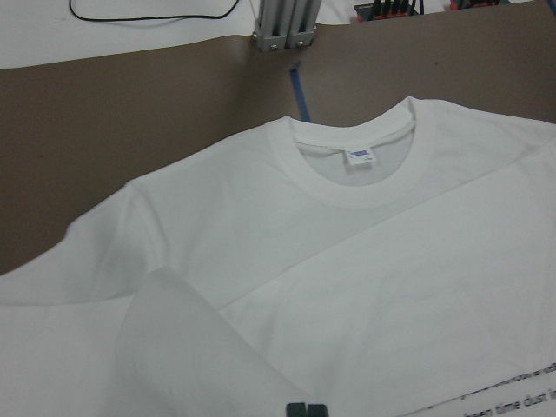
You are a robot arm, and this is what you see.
Please report the distance between the lens and the surface at (223, 266). Measure in cm. It's about 38.5 cm away.
How far back from the lens is the surface at (374, 193) (cm)? I'd say 43.4 cm.
Now determine: the surface at (89, 165) or the surface at (395, 89), which is farther from the camera? The more distant is the surface at (395, 89).
